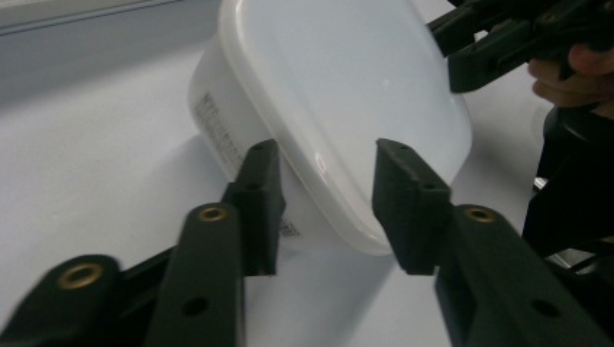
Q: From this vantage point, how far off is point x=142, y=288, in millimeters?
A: 64 mm.
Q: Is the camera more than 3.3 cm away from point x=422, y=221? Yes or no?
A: Yes.
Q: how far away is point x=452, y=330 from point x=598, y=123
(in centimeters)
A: 36.0 cm.
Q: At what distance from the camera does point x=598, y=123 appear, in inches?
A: 12.1 in.
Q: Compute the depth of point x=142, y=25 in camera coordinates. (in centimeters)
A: 20.1 cm.
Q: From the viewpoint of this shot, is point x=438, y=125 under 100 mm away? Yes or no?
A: No.
